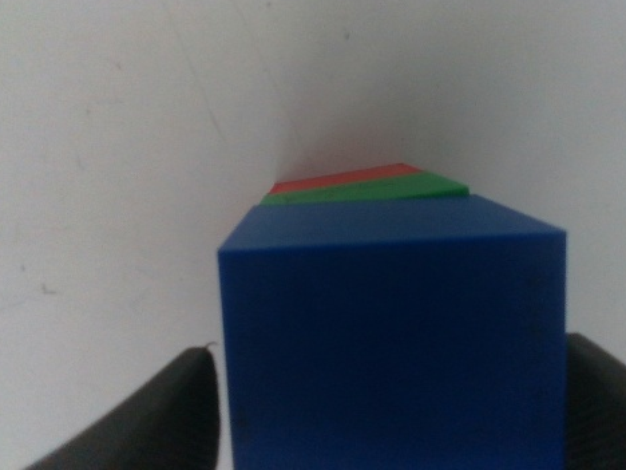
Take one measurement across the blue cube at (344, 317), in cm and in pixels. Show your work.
Physical size ≈ 5.0 cm
Opposite edges: (222, 317), (563, 317)
Apparent size = 563 − 222 = 341 px
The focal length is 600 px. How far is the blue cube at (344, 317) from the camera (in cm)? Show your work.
Distance = focal length × physical size / apparent size = 600 × 5.0 / 341 = 8.8 cm
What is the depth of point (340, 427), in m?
0.09
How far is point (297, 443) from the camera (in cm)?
8.8
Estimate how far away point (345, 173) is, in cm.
22.4
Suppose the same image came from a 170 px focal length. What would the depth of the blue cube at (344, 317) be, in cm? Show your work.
Distance = focal length × physical size / apparent size = 170 × 5.0 / 341 = 2.5 cm
